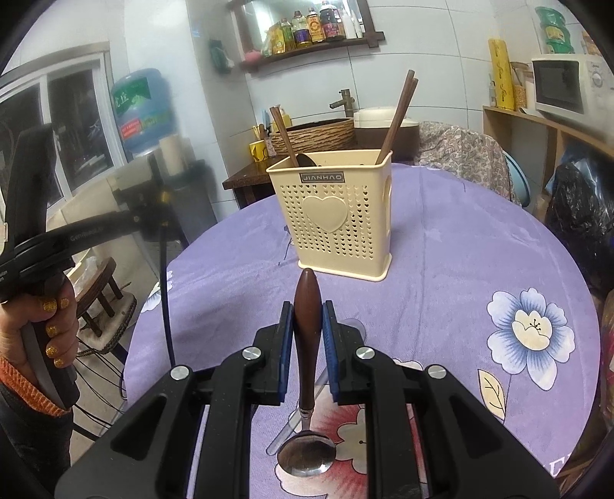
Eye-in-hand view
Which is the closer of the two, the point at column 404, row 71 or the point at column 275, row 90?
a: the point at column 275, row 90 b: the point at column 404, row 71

b: the point at column 404, row 71

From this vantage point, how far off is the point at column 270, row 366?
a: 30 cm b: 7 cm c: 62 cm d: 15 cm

b: 7 cm

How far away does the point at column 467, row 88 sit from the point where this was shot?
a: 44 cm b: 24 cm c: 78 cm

c: 78 cm

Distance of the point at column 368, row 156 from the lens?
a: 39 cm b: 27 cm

b: 27 cm

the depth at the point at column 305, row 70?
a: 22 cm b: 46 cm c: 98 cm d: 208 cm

c: 98 cm

